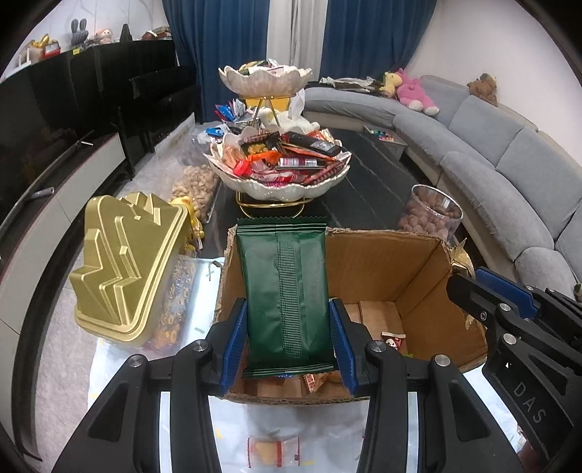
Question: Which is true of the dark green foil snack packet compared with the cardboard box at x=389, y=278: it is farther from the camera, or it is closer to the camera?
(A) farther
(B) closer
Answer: (B)

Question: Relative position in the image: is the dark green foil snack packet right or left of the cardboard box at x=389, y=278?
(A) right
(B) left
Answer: (B)

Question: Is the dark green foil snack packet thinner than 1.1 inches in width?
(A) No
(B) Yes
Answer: (A)

